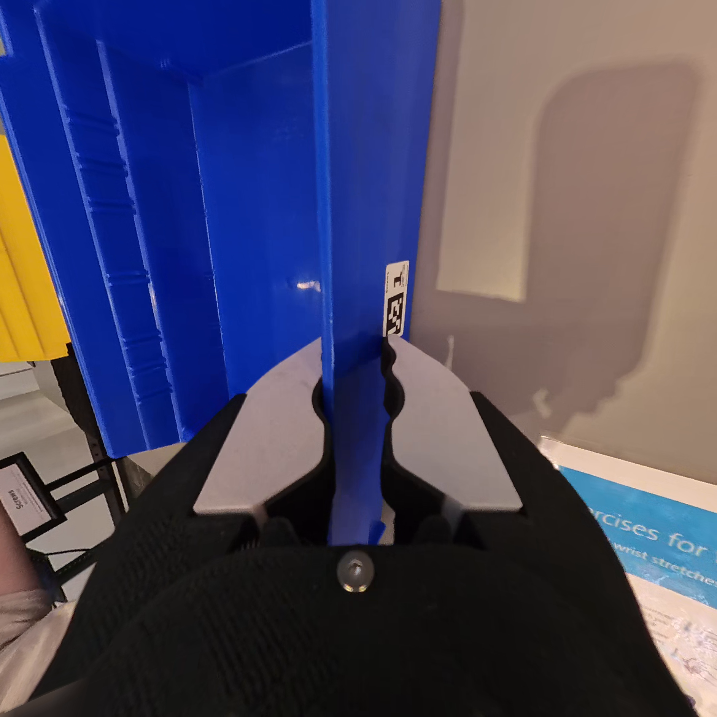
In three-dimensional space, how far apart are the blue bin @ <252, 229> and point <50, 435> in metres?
about 3.193 m

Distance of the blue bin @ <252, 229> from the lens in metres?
about 0.222 m

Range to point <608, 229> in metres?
about 0.126 m

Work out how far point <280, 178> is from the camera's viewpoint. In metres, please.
about 0.199 m

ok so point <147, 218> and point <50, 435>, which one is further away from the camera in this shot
point <50, 435>

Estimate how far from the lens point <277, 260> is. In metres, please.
about 0.220 m

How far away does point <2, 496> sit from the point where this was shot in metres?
about 0.837 m

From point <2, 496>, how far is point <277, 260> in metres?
about 1.180 m

